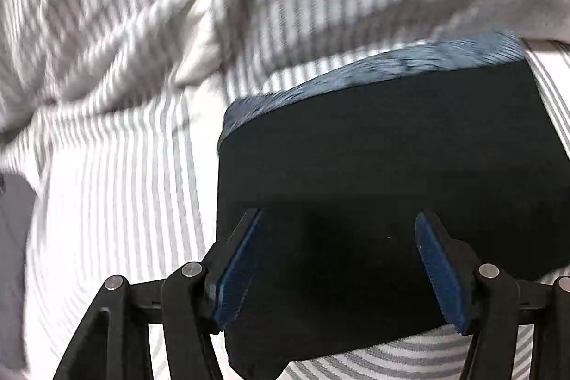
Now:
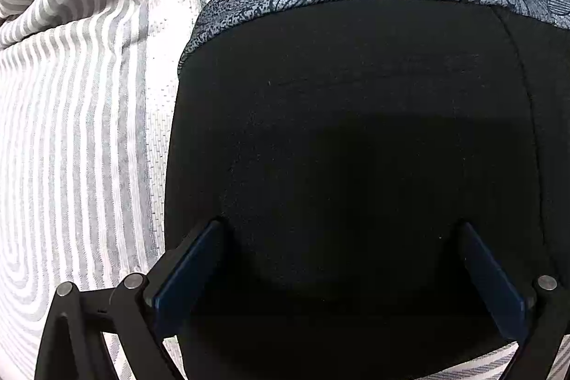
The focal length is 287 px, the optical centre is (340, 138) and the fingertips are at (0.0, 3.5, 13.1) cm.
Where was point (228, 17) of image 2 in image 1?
[246, 114]
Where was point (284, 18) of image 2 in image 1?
[279, 112]
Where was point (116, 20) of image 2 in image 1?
[164, 112]
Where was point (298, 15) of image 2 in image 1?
[287, 111]
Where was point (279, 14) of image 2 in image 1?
[278, 110]
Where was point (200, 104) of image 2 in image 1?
[235, 178]
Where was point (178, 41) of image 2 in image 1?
[213, 129]
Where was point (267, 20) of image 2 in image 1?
[272, 114]
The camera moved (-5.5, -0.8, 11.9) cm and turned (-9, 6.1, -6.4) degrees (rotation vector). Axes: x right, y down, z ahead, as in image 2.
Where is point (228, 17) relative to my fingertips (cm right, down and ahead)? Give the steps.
In image 1: (246, 114)
Lens distortion: too large to triangulate
Estimated depth: about 13.2 cm
Right of the camera: about -5.9 cm
Down from the camera: about -6.3 cm
From the fingertips = (right, down, depth) - fingertips = (-5.9, -6.3, 13.2) - (0.0, 3.5, 13.1) = (-5.9, -9.8, 0.1) cm
Between the fingers? no
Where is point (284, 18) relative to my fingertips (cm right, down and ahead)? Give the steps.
In image 1: (279, 112)
Lens distortion: too large to triangulate
Estimated depth: about 12.5 cm
Right of the camera: about -2.6 cm
Down from the camera: about -5.7 cm
From the fingertips = (right, down, depth) - fingertips = (-2.6, -5.7, 12.5) - (0.0, 3.5, 13.1) = (-2.6, -9.2, -0.6) cm
Between the fingers? no
